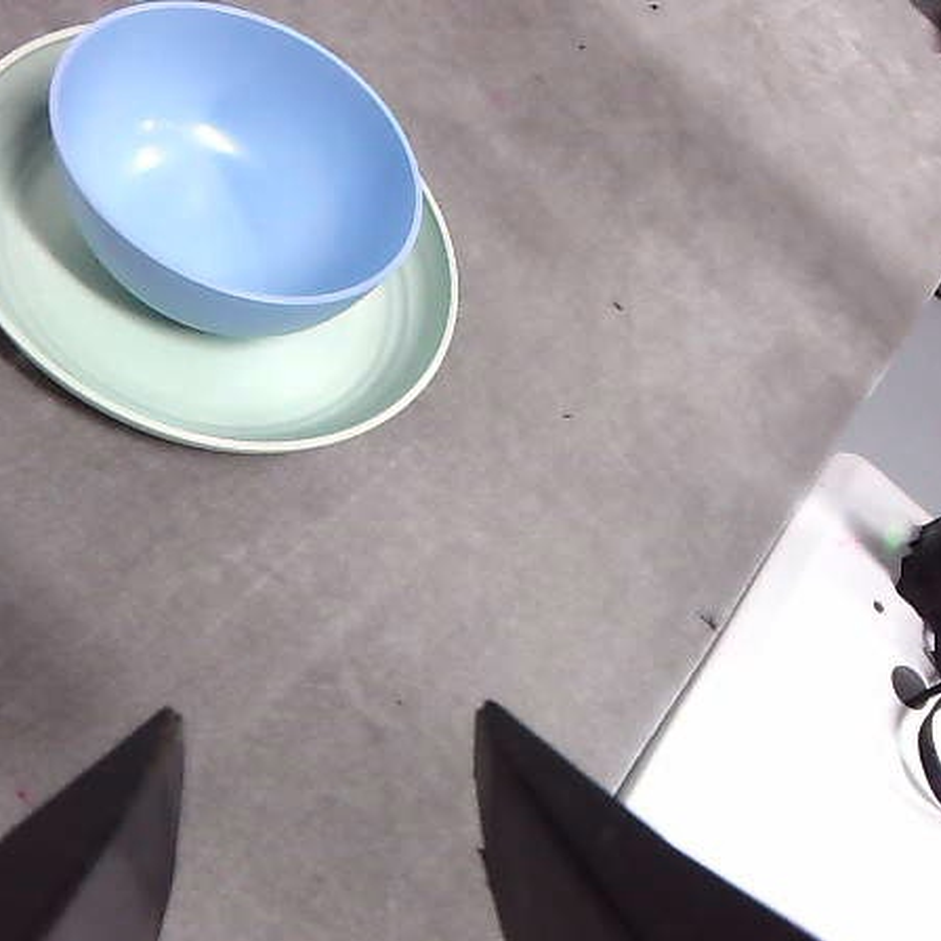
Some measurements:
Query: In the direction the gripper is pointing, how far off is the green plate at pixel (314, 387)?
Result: ~26.6 cm
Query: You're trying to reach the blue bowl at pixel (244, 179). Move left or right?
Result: left
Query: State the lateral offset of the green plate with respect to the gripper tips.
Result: 0.8 cm to the left
